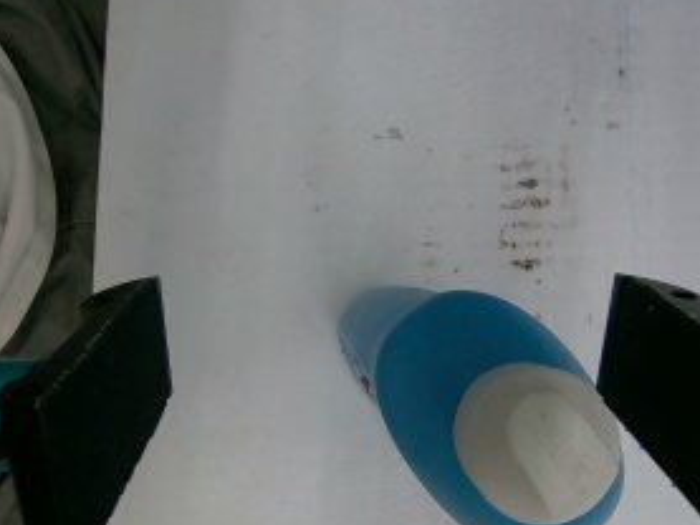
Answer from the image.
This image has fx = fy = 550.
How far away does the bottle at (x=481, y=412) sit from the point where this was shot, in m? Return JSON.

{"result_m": 0.115}

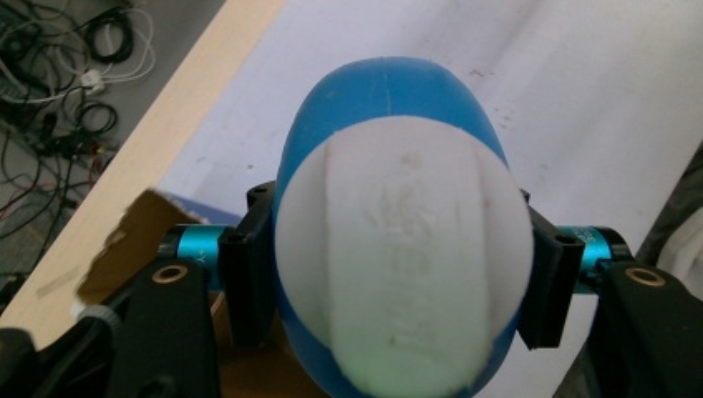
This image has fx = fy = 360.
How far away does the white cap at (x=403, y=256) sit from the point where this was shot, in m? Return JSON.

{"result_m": 0.055}

